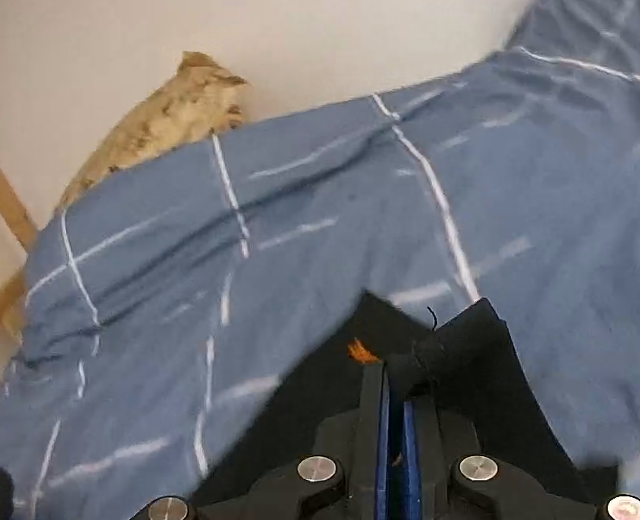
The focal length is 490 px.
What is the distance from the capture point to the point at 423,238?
1.706 feet

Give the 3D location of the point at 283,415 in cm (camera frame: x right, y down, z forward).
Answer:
(-3.5, 14.0, 42.4)

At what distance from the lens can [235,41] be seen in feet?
3.600

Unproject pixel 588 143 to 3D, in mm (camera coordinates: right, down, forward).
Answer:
(310, -136, 492)

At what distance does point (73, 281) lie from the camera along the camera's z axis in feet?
2.781

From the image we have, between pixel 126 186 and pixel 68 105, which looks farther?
pixel 68 105

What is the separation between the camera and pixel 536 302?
374 mm

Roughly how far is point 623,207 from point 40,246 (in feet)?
3.246

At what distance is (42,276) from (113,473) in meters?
0.533

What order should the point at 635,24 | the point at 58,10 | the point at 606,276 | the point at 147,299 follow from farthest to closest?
the point at 58,10
the point at 147,299
the point at 635,24
the point at 606,276

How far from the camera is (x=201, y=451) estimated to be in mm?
446

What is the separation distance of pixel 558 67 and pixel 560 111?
182 mm

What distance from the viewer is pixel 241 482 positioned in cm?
38.5

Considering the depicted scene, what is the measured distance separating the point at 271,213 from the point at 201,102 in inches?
10.09

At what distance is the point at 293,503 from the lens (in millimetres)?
74

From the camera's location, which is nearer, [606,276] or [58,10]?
[606,276]

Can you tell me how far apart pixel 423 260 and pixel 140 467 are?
0.387 metres

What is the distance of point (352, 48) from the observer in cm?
108.5

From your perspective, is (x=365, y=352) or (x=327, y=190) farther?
(x=327, y=190)

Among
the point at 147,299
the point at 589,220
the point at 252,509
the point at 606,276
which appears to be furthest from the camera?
the point at 147,299

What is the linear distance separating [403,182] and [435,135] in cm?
17.6

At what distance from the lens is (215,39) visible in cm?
109.8

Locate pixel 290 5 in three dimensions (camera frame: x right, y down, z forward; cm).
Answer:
(-8.9, -60.7, 105.4)
